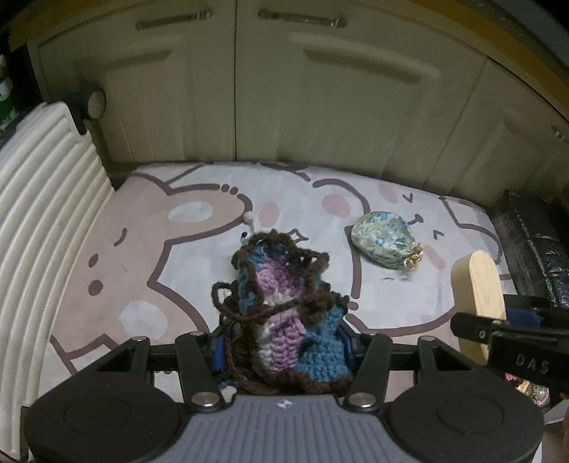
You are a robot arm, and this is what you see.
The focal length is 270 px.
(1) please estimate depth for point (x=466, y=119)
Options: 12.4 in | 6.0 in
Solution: 12.4 in
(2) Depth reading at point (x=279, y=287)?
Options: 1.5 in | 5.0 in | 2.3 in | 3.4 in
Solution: 5.0 in
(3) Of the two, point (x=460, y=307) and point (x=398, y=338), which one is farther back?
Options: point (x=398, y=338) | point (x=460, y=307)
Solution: point (x=398, y=338)
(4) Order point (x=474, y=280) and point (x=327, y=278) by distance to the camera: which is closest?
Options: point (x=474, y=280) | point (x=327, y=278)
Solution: point (x=474, y=280)
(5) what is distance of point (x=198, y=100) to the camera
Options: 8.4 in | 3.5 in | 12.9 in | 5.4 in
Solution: 12.9 in
